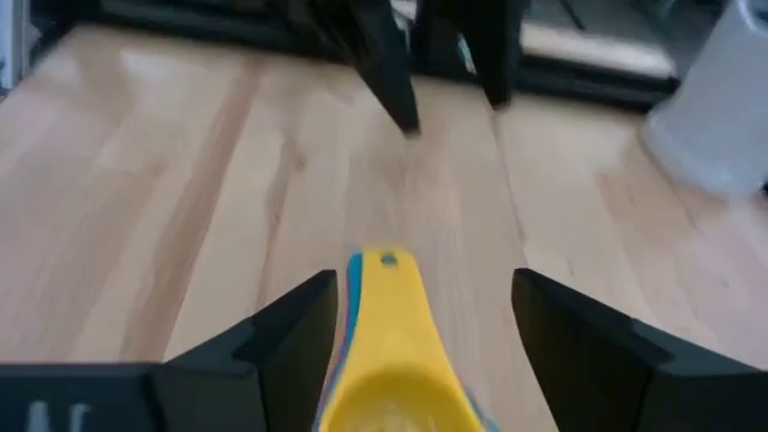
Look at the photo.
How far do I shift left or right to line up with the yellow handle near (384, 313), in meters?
Left by 0.011 m.
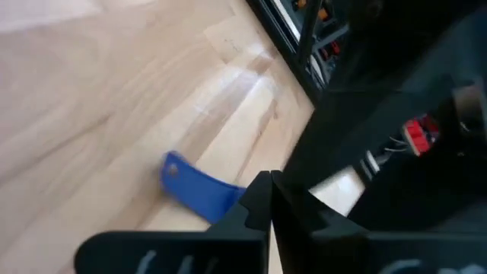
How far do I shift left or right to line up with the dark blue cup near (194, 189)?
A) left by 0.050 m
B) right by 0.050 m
A)
